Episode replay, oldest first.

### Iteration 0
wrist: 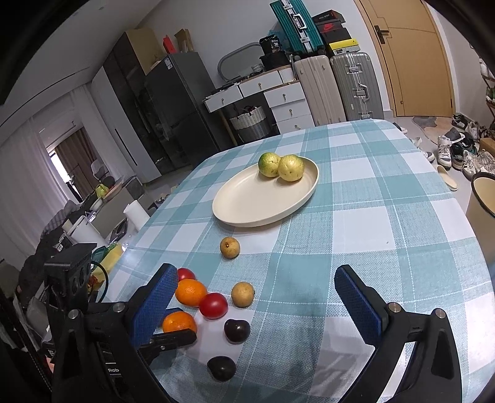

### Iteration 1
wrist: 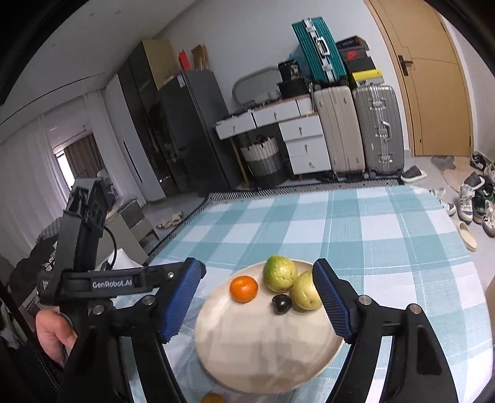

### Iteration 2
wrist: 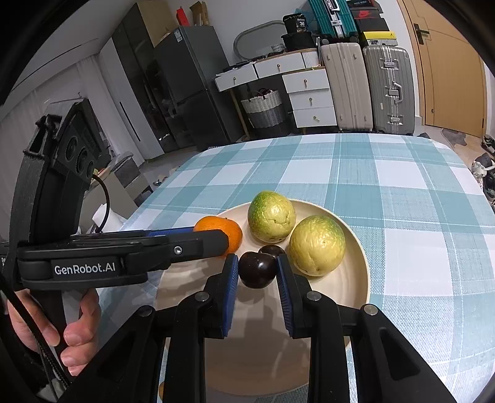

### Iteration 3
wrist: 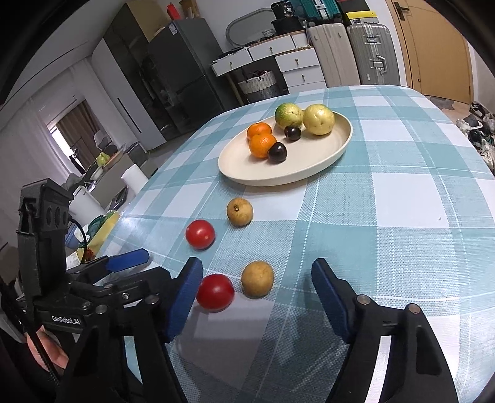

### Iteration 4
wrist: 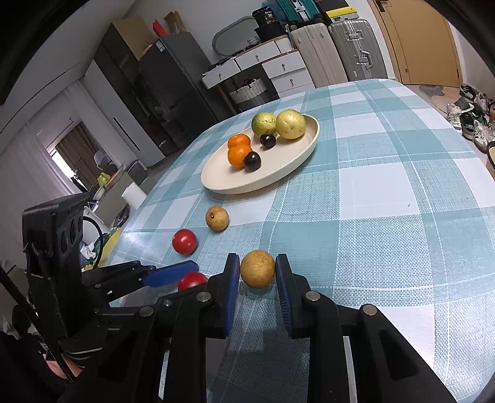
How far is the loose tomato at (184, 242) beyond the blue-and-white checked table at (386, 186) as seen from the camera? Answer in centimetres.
6.1
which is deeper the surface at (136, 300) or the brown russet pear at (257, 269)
surface at (136, 300)
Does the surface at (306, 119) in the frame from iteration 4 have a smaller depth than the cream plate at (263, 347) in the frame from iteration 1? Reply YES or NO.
NO.
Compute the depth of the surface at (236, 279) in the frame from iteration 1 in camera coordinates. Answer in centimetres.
27.4
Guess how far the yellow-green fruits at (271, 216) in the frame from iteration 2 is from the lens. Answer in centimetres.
17.9
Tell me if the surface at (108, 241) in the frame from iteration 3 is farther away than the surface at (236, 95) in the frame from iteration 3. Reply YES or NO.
NO.
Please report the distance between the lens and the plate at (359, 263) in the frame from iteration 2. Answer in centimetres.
13.6
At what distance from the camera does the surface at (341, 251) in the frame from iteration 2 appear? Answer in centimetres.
13.9
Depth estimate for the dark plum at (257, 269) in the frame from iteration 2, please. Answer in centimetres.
12.0
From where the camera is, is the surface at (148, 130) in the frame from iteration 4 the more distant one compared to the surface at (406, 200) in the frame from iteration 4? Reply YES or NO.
YES.
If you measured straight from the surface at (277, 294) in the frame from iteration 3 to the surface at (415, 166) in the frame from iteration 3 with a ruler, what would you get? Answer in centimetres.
20.9
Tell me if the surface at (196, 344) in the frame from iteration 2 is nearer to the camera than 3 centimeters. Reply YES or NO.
NO.
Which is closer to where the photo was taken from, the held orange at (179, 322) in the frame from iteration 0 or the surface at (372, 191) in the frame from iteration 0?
held orange at (179, 322) in the frame from iteration 0
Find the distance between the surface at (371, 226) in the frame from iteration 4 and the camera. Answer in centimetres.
14.0
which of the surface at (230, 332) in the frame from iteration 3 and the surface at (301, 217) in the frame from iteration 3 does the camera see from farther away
surface at (301, 217) in the frame from iteration 3
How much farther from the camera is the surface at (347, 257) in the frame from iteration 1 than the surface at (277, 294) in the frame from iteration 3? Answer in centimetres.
13.9
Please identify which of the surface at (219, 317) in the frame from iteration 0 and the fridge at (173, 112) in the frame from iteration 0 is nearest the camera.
surface at (219, 317) in the frame from iteration 0
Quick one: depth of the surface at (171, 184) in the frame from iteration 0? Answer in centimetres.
234.8
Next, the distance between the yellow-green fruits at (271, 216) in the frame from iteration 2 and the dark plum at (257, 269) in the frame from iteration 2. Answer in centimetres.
6.8
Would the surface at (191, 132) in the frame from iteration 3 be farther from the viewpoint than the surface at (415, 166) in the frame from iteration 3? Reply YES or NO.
YES.
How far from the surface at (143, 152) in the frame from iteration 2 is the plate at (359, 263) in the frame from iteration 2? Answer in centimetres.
360.2
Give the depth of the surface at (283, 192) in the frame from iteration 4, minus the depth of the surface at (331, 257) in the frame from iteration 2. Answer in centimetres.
8.6
